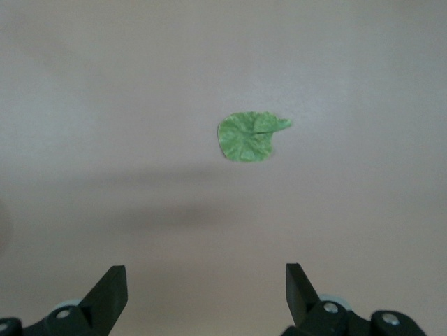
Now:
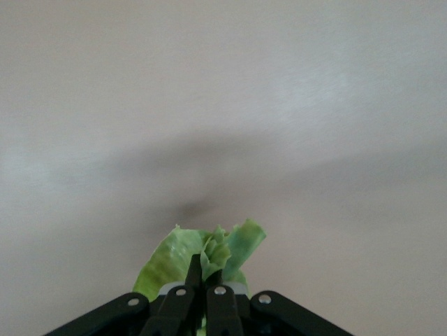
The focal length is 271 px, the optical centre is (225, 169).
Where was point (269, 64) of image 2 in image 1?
[252, 43]
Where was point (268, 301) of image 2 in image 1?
on the gripper
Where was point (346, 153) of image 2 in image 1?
[285, 100]
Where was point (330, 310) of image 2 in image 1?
[262, 192]
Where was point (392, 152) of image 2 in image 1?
[310, 104]
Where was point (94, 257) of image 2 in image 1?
[128, 137]
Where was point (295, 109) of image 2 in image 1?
[262, 71]
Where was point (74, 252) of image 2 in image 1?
[116, 132]
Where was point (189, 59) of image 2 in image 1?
[210, 31]
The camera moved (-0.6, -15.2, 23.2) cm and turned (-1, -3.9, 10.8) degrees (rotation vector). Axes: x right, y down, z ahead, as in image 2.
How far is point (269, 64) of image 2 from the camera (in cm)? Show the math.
In image 1: (252, 43)
Lens distortion: small
With the camera's turn undone = (252, 43) rotated by (1, 3.9, -10.8) degrees = (246, 32)
Shift in y = 32 - 64 = -32 px
Pixels from centre = 32 - 169 = -137 px
Depth = (focal length · move down - pixels from centre · move ahead) / shift = (271 · (-15.2) - (-137) · 23.2) / (-32) = (-4119.2 - (-3178.4)) / (-32) = -940.8 / (-32) = 29.4 cm
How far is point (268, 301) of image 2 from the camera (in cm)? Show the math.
In image 1: it moves with the camera, so can't triangulate
Estimated depth ≈ 10.7 cm
